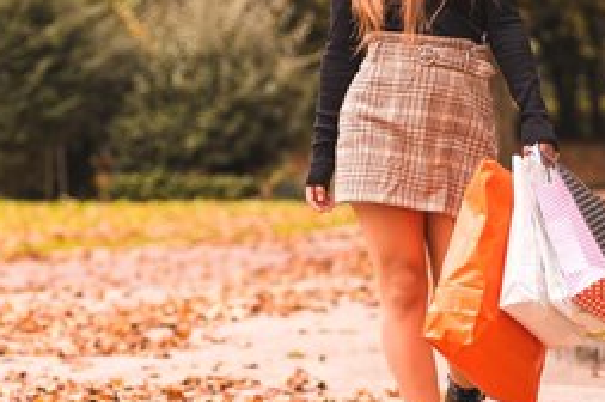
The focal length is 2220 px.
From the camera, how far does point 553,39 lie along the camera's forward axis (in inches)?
1604

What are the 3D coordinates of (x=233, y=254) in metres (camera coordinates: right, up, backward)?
(-0.62, -0.48, -19.89)

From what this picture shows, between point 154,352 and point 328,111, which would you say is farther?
point 154,352

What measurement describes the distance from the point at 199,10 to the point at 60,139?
247cm

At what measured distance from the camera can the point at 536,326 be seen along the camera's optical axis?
6.78 m

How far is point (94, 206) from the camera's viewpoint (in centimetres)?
2673

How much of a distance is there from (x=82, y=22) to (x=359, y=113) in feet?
71.1

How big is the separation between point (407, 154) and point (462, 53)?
1.22 ft

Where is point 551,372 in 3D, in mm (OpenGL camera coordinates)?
(1257, -864, -11230)

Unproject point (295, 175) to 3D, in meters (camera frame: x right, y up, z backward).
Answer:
(-0.10, 0.34, -30.09)

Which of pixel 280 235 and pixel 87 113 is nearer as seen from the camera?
pixel 280 235

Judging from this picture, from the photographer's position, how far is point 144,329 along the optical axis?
535 inches

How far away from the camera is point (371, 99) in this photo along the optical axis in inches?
274

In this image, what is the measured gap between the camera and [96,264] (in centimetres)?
1892

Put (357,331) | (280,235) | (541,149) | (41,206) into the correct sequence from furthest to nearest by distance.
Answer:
(41,206) > (280,235) > (357,331) > (541,149)

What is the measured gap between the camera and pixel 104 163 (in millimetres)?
30621

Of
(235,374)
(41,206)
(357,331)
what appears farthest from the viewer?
(41,206)

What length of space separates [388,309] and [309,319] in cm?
710

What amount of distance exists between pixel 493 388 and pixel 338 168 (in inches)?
34.2

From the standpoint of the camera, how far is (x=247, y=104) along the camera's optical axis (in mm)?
29001

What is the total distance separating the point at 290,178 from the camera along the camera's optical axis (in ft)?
97.7

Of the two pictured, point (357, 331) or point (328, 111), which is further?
point (357, 331)

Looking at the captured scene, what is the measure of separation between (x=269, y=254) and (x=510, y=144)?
5.24m
